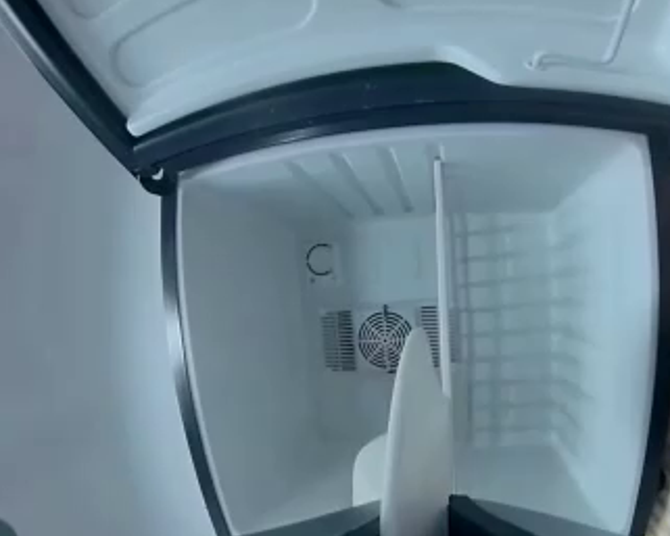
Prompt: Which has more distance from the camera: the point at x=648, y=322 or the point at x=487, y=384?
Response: The point at x=487, y=384

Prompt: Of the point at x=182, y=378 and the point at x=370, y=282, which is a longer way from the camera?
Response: The point at x=370, y=282

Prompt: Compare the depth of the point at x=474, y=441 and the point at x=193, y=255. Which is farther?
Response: The point at x=474, y=441

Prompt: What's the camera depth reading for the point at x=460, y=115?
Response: 8.5 in

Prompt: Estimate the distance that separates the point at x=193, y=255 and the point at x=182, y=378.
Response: 4.6 in

